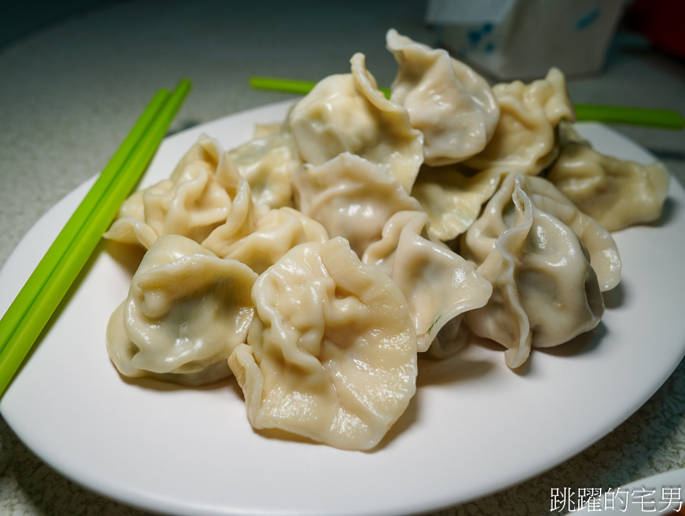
How far is the dumpling wrapper at (327, 348) from me, looking through this camera? Use a full sentence. Answer: The dumpling wrapper at (327, 348) has a depth from the camera of 27.5 centimetres.
Next, the distance between the dumpling wrapper at (327, 348) and the spot at (71, 241). Use a full sentence. Answer: Going straight from the dumpling wrapper at (327, 348) to the spot at (71, 241) covers 10.8 centimetres.
Between the spot at (71, 241) and the spot at (319, 428), which is further from where the shot was taken? Use a full sentence. Answer: Of the spot at (319, 428) and the spot at (71, 241), the one farther from the camera is the spot at (71, 241).
For the log: distance between the pile of dumplings at (376, 243) and the spot at (445, 424)? Use a full sentence. Answer: The pile of dumplings at (376, 243) and the spot at (445, 424) sit about 7.7 centimetres from each other.
What is the distance between the camera and the pile of dumplings? Use a full sentence. Answer: From where the picture was taken, the pile of dumplings is about 31.0 centimetres away.
The spot at (302, 148) and the spot at (445, 424): which of them is farther from the lens? Use a full sentence. Answer: Ranking the spot at (302, 148) and the spot at (445, 424) by depth, the farther comes out as the spot at (302, 148).
Taking depth into account, what's the distance between the spot at (302, 148) and the spot at (319, 428)? Use a full sentence. Answer: As the crow flies, the spot at (302, 148) to the spot at (319, 428) is 12.3 centimetres.
